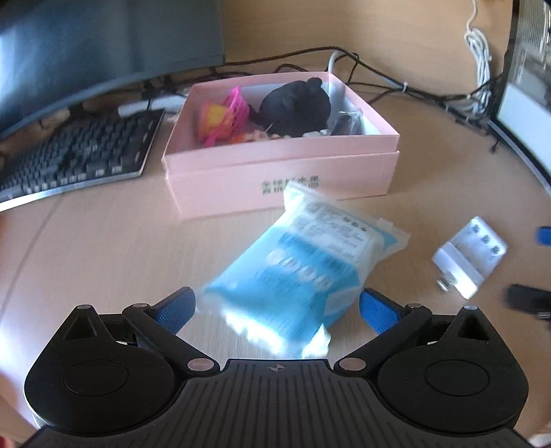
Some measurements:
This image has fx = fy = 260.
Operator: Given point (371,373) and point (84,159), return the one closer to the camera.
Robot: Point (371,373).
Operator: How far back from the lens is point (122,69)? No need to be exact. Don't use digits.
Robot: Twenty-eight centimetres.
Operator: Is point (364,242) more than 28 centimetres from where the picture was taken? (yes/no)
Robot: No.
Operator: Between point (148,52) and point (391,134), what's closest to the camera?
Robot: Point (391,134).
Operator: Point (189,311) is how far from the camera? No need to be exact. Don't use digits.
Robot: Twelve centimetres.
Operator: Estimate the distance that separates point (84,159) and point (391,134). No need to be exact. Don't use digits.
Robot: Thirty-seven centimetres.
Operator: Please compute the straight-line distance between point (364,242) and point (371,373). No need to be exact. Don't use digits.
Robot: Ten centimetres.
